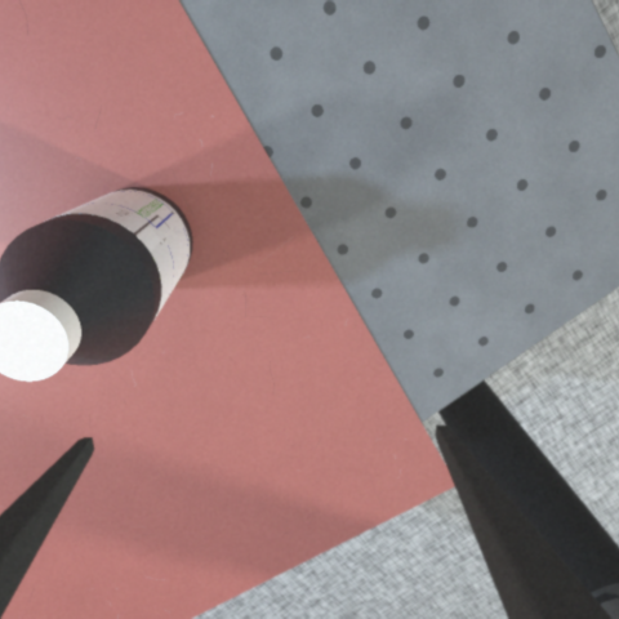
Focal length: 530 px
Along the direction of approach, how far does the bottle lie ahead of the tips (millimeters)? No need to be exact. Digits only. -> 85
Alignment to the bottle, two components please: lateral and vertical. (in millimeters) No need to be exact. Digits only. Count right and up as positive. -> -74, 16
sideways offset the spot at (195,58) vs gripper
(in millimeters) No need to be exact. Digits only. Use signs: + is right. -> -50
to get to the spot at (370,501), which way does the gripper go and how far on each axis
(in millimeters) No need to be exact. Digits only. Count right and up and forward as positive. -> 65, -212, 233
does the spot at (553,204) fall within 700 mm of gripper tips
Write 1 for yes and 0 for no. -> 1
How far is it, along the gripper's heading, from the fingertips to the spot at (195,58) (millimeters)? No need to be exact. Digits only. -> 228
